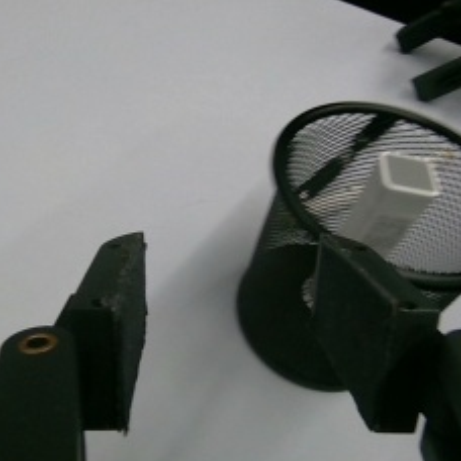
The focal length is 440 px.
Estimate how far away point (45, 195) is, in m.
0.263
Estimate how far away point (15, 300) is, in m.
0.218
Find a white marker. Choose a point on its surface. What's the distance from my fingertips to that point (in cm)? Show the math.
Where the fingertips would meet: pixel (231, 267), depth: about 11.4 cm
White marker: pixel (391, 199), depth: about 15.7 cm
Forward = object depth - fingertip depth = 15.7 - 11.4 = 4.3 cm
Right of the fingertips: about 6.1 cm
Down from the fingertips: about -2.2 cm
Straight-line distance = sqrt(forward^2 + right^2 + down^2) = sqrt(4.3^2 + 6.1^2 + (-2.2)^2) = 7.8 cm
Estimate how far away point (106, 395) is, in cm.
7.5
